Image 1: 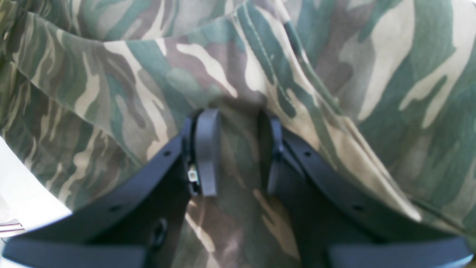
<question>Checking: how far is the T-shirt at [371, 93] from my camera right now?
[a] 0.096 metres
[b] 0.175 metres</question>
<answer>[a] 0.096 metres</answer>
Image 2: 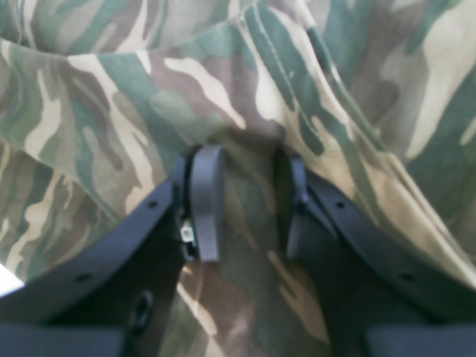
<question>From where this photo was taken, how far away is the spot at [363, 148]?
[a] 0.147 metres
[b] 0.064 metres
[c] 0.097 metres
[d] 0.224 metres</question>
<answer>[c] 0.097 metres</answer>
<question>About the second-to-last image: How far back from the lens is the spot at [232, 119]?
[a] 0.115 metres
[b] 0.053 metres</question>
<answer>[a] 0.115 metres</answer>
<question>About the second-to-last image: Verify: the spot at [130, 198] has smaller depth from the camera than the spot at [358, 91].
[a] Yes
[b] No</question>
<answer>[a] Yes</answer>
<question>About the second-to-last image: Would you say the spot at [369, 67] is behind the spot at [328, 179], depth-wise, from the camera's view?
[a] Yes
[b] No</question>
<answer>[a] Yes</answer>
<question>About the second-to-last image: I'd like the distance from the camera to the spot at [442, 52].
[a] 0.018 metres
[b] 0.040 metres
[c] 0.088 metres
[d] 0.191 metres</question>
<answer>[c] 0.088 metres</answer>
